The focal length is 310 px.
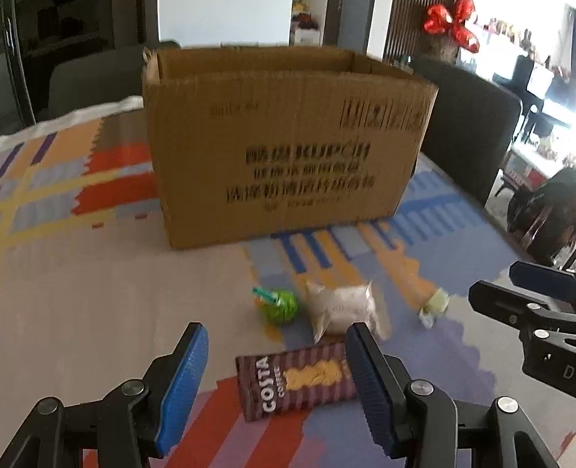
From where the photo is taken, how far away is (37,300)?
20.8 centimetres

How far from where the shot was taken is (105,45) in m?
1.177

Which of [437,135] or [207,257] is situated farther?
[437,135]

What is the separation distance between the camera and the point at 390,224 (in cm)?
32.2

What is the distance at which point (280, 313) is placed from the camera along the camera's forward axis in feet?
0.693

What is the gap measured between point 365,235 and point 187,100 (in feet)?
0.694

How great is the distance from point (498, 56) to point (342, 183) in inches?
152.11

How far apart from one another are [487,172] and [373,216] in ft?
1.727

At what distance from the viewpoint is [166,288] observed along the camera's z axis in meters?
0.237

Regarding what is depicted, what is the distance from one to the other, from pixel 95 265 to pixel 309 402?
0.221 m

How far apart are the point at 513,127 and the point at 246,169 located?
2.287 ft

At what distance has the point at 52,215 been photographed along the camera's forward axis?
0.948 feet

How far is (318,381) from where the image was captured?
0.185 m

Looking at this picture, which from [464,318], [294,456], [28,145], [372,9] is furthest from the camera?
[372,9]

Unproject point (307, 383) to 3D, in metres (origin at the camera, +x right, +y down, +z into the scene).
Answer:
(0.013, 0.097, 0.184)

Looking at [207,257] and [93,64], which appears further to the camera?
[93,64]

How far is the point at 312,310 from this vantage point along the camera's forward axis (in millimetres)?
211

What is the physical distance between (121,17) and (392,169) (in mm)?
1551

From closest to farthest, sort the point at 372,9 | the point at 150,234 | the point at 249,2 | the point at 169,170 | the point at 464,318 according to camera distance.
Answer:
the point at 169,170
the point at 464,318
the point at 150,234
the point at 249,2
the point at 372,9

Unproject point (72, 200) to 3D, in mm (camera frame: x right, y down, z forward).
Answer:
(-263, -44, 310)

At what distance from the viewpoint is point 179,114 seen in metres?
0.181

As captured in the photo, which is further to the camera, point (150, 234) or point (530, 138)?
point (530, 138)

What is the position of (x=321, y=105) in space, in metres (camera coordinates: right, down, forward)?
(0.024, -0.092, 0.207)
